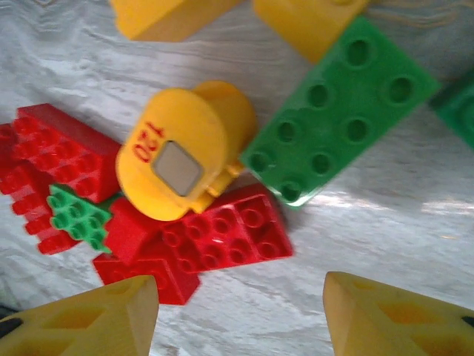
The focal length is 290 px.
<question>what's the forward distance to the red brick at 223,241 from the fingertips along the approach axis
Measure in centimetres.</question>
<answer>Around 4.2 cm.</answer>
